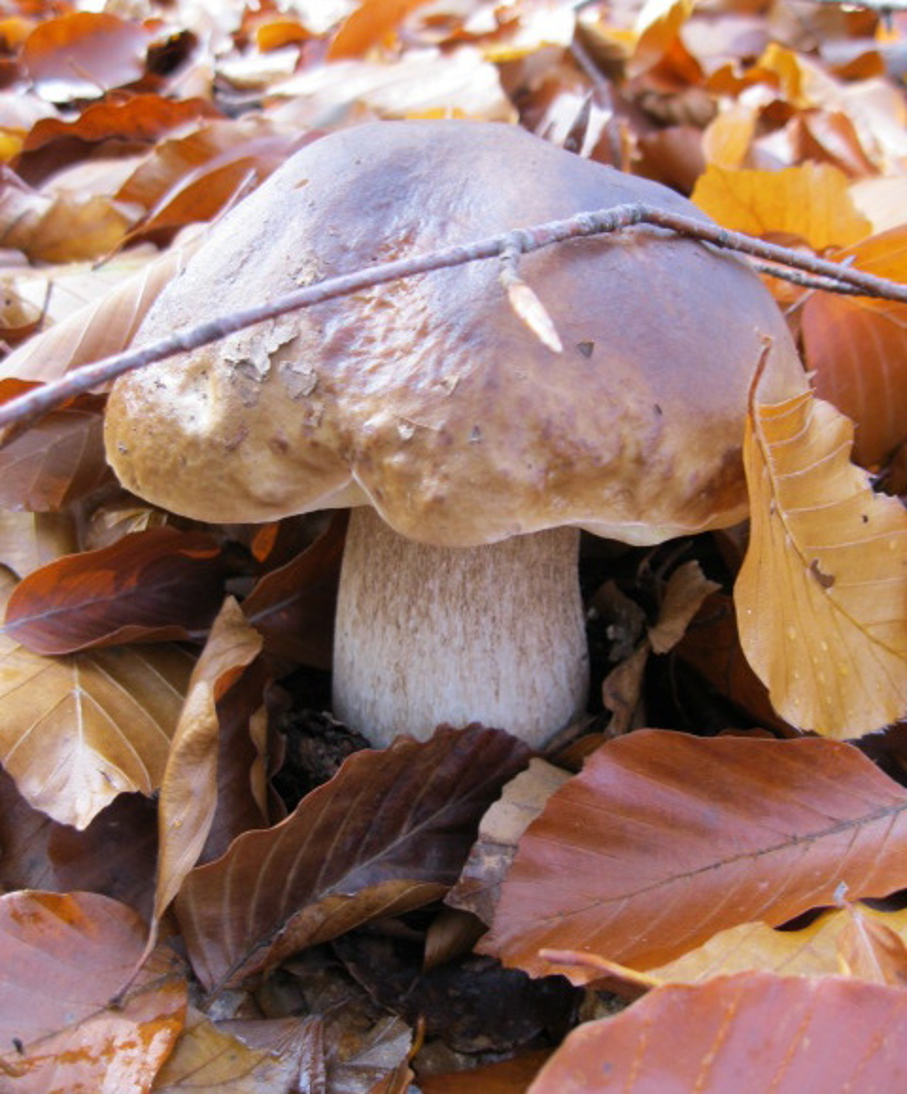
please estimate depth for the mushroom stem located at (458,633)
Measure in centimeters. 28.6 cm
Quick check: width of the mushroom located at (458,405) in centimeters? 10.4 cm
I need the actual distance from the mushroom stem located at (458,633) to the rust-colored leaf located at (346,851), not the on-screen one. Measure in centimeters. 5.0 cm
